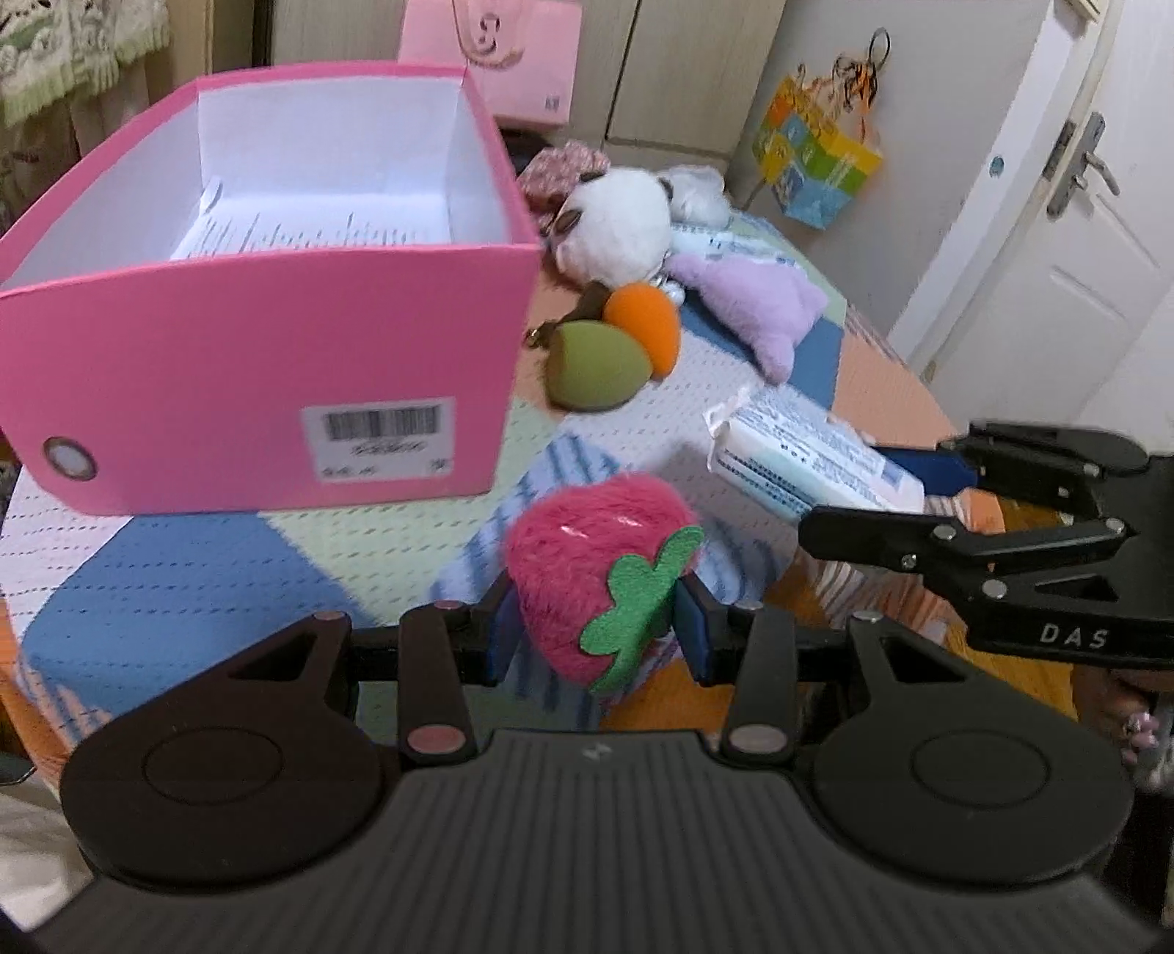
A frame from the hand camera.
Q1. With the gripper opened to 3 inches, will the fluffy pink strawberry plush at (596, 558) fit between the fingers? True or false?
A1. true

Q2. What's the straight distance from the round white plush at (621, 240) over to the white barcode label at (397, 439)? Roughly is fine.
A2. 8 inches

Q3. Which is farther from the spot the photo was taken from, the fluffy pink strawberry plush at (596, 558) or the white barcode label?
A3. the white barcode label

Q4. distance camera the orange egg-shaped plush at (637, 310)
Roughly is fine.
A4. 11 inches

